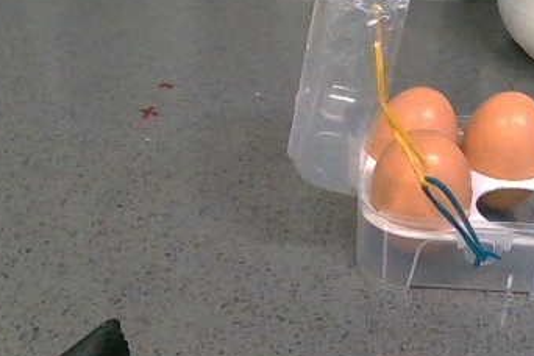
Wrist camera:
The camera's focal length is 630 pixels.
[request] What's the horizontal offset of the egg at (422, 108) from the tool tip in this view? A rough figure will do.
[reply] 4 cm right, approximately.
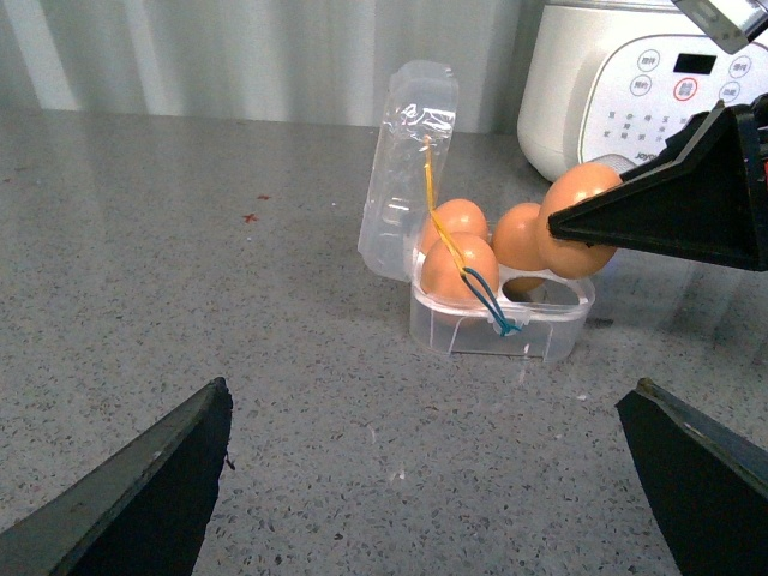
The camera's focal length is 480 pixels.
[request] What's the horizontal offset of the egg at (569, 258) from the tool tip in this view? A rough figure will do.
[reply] 8 cm right, approximately.
